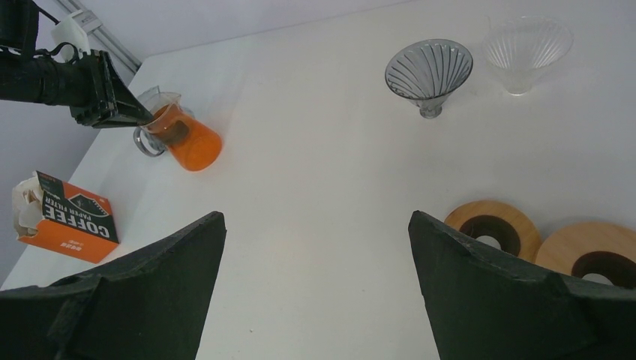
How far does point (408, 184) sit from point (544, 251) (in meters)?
0.172

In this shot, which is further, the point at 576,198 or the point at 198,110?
the point at 198,110

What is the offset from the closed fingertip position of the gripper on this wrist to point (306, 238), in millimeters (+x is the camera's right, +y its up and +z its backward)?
(-19, -63, -300)

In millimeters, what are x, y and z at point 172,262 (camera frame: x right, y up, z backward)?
(-43, -24, -94)

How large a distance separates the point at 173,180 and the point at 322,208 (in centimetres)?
31.7

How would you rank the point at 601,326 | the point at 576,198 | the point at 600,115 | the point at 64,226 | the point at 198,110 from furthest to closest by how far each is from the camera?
the point at 198,110 > the point at 64,226 > the point at 600,115 > the point at 576,198 > the point at 601,326

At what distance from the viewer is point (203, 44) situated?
84.5cm

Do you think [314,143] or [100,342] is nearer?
[100,342]

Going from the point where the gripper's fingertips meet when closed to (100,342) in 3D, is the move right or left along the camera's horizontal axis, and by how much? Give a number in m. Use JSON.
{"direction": "left", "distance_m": 0.042}

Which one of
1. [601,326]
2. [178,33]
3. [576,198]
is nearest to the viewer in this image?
[601,326]

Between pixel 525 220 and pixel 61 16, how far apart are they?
41.89 inches

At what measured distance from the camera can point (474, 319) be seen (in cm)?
8.7

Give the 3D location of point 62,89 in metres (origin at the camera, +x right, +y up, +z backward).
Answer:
(-0.337, 0.118, -0.416)

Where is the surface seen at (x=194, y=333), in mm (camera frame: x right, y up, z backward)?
(-44, -53, -111)

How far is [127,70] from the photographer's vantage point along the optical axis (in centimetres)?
94.1

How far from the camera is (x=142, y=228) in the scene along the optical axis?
22.56 inches

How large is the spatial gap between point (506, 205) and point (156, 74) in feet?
2.835

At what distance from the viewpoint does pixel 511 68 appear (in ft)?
1.491

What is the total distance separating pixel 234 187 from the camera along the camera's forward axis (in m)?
0.544

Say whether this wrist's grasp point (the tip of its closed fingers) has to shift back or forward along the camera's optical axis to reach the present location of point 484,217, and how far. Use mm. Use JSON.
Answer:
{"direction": "forward", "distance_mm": 209}

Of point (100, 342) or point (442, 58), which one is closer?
point (100, 342)

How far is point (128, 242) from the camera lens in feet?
1.860

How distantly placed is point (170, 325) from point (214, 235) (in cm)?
4.3

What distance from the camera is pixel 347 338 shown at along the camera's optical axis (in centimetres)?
36.7

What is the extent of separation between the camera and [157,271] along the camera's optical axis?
0.085 metres

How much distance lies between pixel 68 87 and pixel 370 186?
426mm

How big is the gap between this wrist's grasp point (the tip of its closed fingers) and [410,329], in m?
0.266
